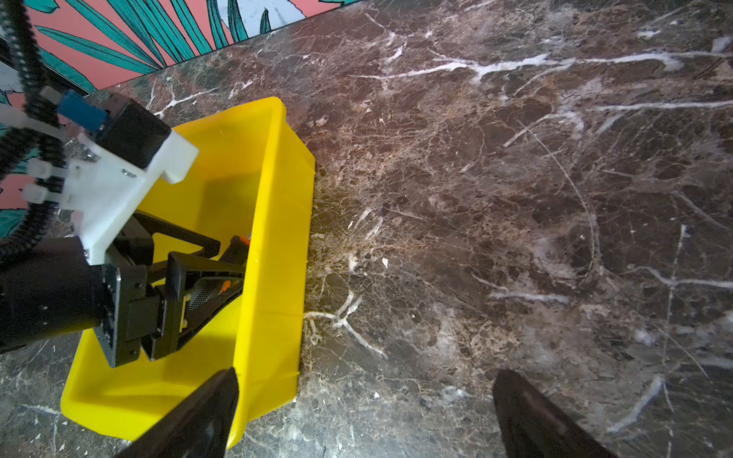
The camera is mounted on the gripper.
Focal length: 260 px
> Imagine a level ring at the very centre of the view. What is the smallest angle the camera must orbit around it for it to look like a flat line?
approx. 63°
